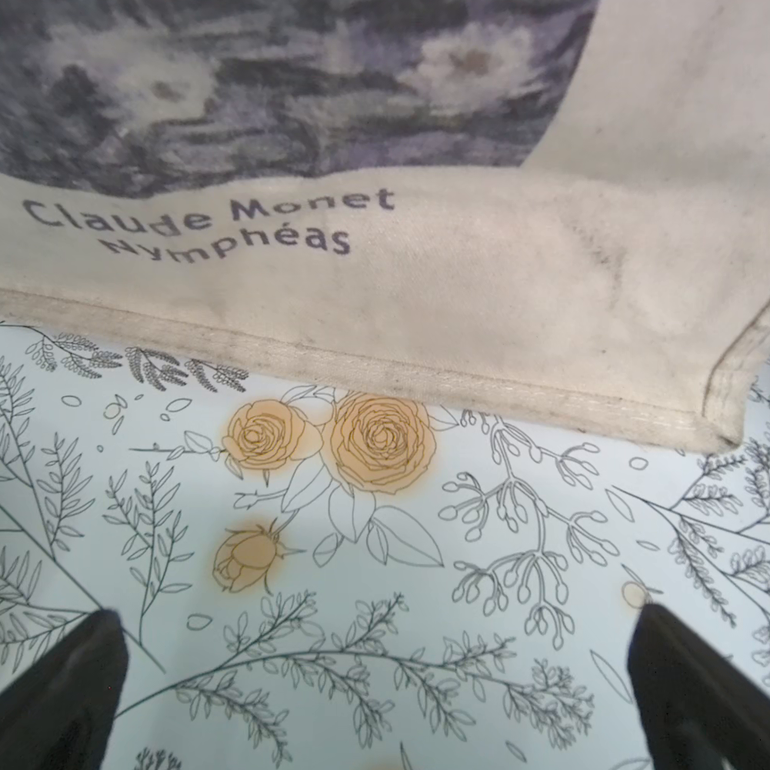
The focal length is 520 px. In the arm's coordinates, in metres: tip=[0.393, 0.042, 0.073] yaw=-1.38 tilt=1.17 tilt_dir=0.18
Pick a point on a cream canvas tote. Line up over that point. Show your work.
Cream canvas tote: at (422, 262)
Going straight down, the gripper lands at: (367, 686)
Error right in the picture ≈ 0.016 m
Error up in the picture ≈ 0.090 m
Picture right, in the arm's axes = (cos(yaw), sin(yaw)) = (cos(-1.38), sin(-1.38)) = (0.190, -0.982)
Picture up, in the arm's axes = (-sin(yaw), cos(yaw)) = (0.982, 0.190)
Move = error right × picture right + error up × picture up = 0.016 × (0.190, -0.982) + 0.090 × (0.982, 0.190) = (0.091, 0.001) m
New position = tip + move = (0.393, 0.042) + (0.091, 0.001) = (0.484, 0.043) m
Distance to move = √(0.091² + 0.001²) = 0.091 m
Lined up already (within 0.02 m)? 0.091 ≥ 0.02, so no
